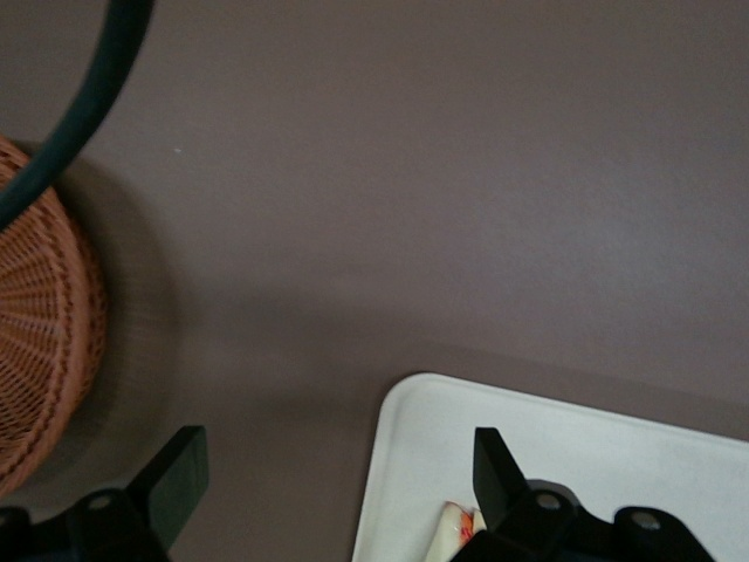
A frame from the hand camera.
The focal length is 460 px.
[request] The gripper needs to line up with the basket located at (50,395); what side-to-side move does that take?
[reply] Left by 0.201 meters
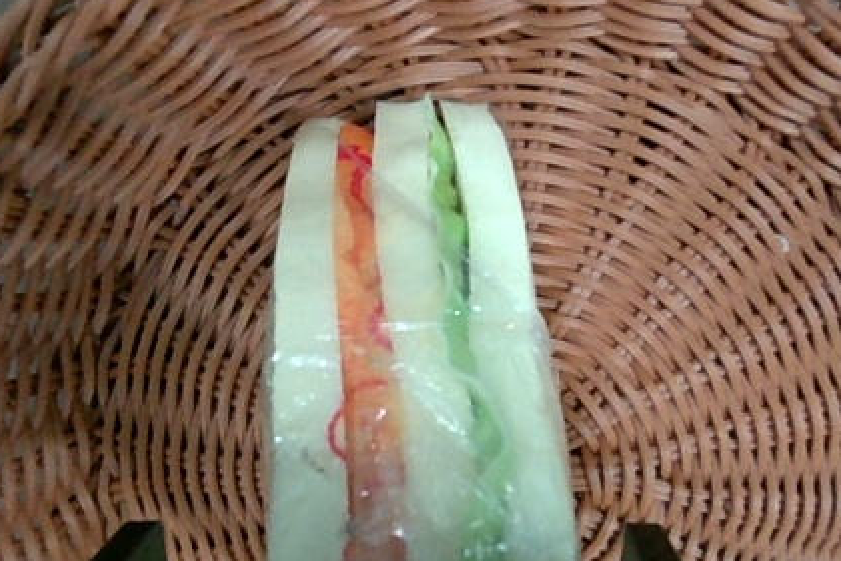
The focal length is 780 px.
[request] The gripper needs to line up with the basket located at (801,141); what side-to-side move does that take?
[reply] Right by 0.097 meters
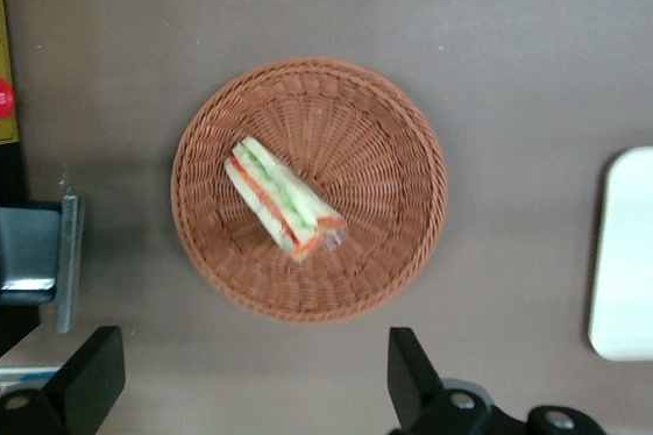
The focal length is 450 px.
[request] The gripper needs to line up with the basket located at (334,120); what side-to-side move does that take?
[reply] Right by 0.060 meters
